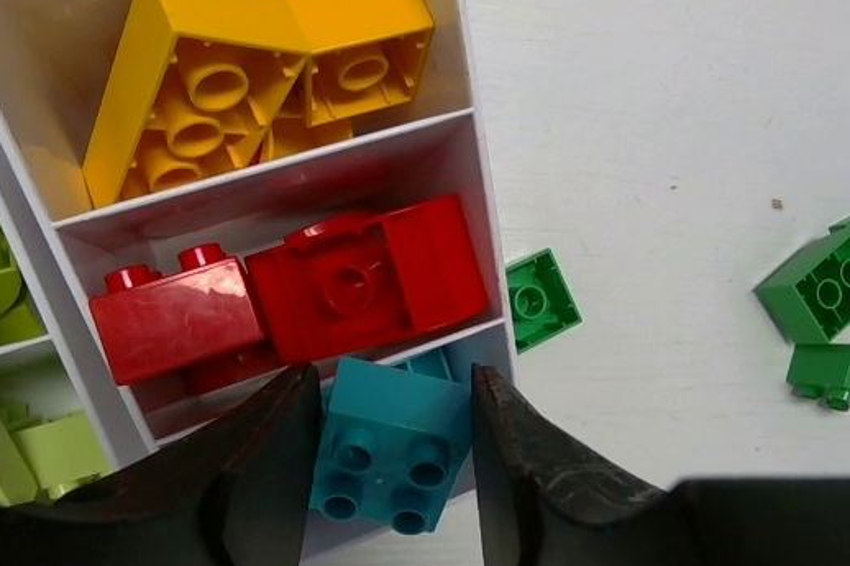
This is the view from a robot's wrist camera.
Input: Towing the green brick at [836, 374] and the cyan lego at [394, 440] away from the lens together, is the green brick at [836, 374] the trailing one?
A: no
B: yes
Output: A: no
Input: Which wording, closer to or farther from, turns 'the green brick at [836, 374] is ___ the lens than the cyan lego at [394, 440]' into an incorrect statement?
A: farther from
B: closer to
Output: B: closer to
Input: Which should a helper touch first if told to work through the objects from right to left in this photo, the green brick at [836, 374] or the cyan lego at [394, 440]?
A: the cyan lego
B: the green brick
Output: B: the green brick
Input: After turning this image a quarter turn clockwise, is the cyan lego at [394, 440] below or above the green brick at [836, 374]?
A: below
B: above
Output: B: above
